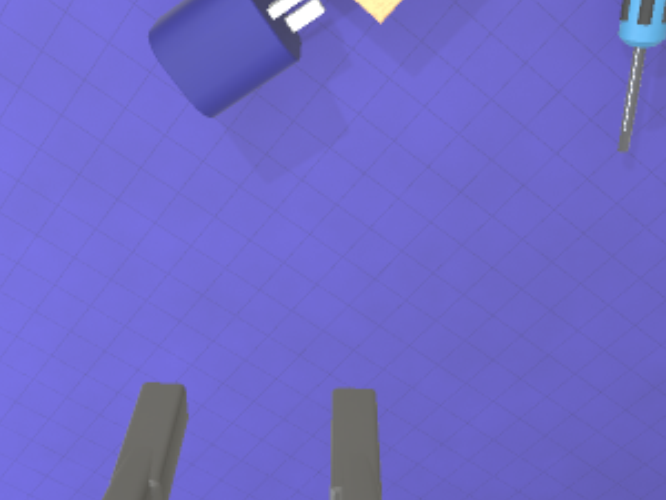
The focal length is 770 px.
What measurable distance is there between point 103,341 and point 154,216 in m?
0.082

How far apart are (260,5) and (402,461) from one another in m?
0.281

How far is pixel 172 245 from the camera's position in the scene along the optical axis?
14.69 inches

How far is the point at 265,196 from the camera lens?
360mm

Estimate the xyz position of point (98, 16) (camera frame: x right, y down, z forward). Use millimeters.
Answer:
(-98, -97, 316)

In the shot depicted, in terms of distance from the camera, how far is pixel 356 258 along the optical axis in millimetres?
378

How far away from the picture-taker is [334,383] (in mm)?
419

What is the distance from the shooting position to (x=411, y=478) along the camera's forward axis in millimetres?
457

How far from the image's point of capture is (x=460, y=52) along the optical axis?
0.326 meters

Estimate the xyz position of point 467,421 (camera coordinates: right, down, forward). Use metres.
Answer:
(0.075, 0.096, 0.434)

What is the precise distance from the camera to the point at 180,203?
361 mm

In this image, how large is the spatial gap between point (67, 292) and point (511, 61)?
242 millimetres

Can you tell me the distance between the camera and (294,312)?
0.394 m
